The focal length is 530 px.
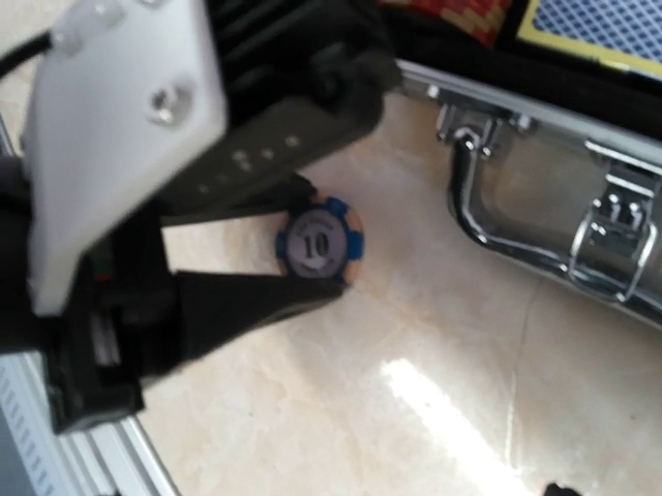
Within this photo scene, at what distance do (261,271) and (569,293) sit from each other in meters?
0.123

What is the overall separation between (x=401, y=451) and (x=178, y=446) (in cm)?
12.0

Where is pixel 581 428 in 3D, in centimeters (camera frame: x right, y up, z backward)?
(7.9, -5.6, -14.9)

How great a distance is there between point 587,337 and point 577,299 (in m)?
0.012

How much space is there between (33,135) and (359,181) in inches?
4.74

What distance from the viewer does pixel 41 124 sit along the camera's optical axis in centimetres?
10.1

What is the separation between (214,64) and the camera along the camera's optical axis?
78 mm

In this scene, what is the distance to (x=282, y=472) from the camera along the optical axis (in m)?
0.209

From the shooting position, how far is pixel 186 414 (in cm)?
24.2

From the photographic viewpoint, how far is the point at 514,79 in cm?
13.6

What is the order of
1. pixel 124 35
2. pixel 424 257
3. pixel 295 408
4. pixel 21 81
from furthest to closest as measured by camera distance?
1. pixel 21 81
2. pixel 295 408
3. pixel 424 257
4. pixel 124 35

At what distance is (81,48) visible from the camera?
0.313 feet

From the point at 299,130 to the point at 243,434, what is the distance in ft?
0.574

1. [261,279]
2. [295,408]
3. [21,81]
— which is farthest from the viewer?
[21,81]

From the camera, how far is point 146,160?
8.0 centimetres

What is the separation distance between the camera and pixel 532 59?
14.2cm

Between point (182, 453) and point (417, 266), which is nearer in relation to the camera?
point (417, 266)

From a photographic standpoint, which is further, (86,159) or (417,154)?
(417,154)

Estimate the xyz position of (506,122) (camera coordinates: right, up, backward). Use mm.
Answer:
(51, 35, -141)

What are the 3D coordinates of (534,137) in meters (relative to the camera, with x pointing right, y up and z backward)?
(0.068, 0.036, -0.164)

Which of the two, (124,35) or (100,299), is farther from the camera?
(100,299)

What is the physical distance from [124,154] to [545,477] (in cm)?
15.3

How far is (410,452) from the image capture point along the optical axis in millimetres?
179
